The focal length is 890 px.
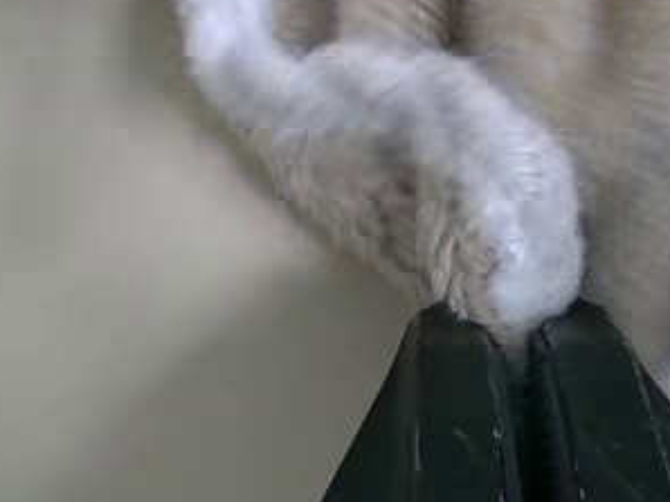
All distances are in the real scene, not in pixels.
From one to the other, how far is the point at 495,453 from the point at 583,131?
41mm

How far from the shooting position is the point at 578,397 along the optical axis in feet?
0.232

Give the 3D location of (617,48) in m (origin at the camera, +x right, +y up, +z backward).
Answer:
(0.030, 0.022, -0.093)

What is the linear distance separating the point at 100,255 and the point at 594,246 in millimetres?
55

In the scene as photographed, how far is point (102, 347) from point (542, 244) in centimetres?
5.2

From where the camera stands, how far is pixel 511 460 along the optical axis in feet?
0.217

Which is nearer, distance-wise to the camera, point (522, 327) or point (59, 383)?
point (522, 327)

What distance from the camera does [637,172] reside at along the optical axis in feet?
0.300

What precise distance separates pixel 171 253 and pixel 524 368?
44mm

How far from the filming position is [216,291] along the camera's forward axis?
10.3cm

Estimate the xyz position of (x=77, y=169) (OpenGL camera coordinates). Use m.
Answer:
(-0.029, 0.009, -0.104)

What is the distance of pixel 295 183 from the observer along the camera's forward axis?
0.319ft

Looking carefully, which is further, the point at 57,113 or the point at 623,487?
the point at 57,113

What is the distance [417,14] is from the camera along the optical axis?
91 mm

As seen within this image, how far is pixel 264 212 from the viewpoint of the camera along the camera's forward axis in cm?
10.2

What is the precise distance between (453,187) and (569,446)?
26mm

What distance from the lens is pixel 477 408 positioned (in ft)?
0.228

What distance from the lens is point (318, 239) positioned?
10.1 centimetres

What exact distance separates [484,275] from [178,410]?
42 mm

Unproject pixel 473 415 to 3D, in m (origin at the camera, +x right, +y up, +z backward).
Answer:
(0.011, -0.013, -0.069)

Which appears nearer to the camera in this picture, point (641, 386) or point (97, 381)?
point (641, 386)
